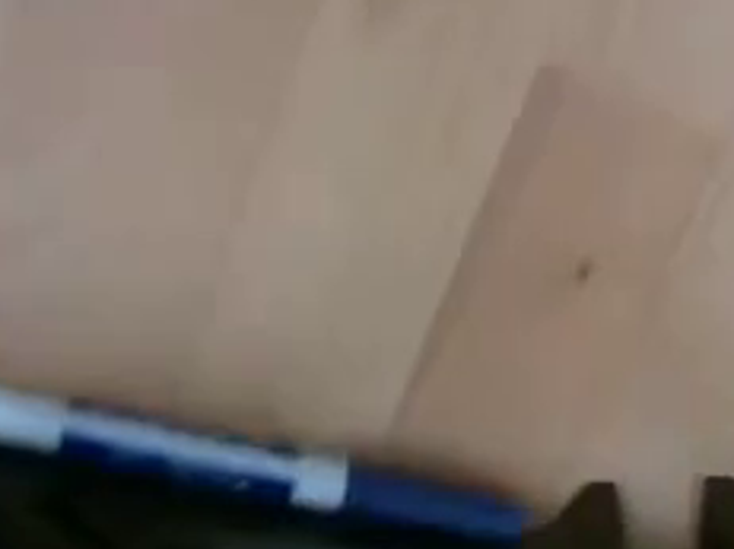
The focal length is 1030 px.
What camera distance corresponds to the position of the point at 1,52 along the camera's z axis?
0.191 m

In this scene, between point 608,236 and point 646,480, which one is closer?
point 608,236

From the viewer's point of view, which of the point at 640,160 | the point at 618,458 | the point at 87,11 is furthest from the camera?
the point at 618,458

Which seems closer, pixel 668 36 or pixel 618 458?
pixel 668 36

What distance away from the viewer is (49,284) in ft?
0.682

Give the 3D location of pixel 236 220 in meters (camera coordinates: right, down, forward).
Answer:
(-0.024, -0.010, 0.209)

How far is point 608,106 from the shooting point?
21.1cm

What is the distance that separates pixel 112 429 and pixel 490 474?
0.085m

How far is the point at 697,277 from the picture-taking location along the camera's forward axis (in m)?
0.230

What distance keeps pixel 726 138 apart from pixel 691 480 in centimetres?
9.0

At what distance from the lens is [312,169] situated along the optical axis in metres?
0.207

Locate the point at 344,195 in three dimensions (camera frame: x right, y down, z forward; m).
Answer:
(-0.004, -0.016, 0.210)

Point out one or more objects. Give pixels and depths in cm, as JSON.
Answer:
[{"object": "blue-and-white marker", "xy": [208, 458], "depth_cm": 21.9}]

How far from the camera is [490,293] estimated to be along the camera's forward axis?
0.732ft

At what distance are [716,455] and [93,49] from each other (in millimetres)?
170

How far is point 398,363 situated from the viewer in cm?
22.6

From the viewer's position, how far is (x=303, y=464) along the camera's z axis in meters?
0.224

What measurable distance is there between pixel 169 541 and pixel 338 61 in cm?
10.1
